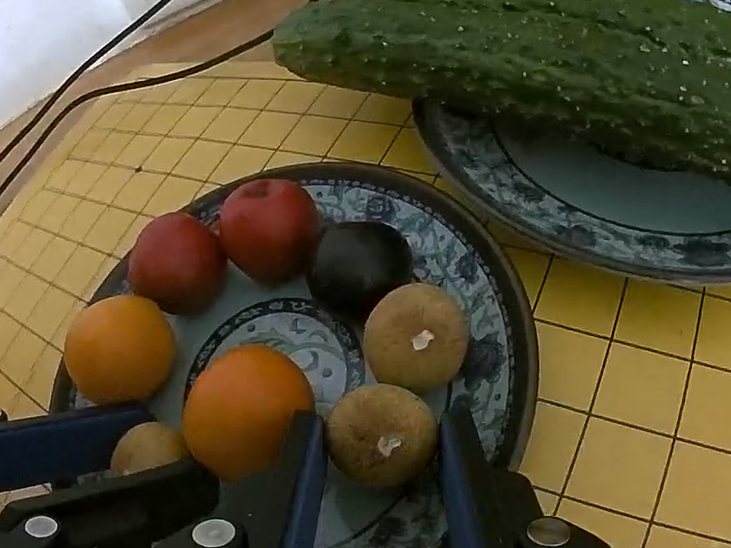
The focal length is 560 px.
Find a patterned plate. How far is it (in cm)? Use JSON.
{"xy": [618, 212], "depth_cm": 15.7}
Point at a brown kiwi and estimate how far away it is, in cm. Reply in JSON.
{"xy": [381, 429], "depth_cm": 11.2}
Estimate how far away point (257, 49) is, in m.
0.279
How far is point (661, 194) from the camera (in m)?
0.158
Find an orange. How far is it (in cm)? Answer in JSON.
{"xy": [240, 404], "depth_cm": 12.1}
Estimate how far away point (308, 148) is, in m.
0.216
